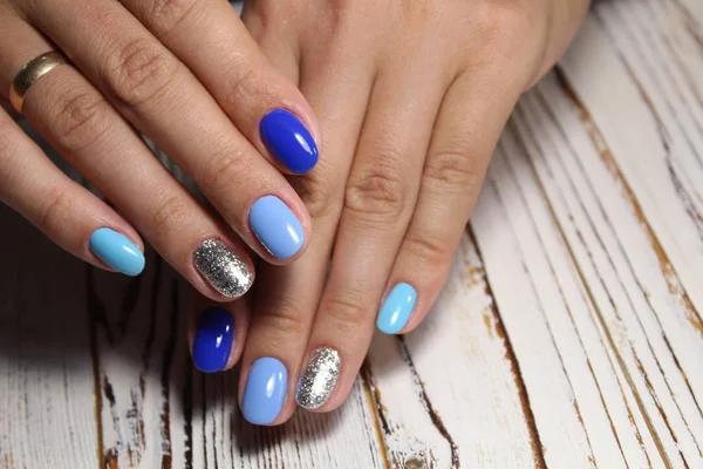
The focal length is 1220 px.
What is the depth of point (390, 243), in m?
0.333
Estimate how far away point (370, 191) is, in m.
0.335
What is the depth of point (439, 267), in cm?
33.3
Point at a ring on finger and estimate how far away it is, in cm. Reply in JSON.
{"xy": [33, 75], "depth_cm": 32.3}
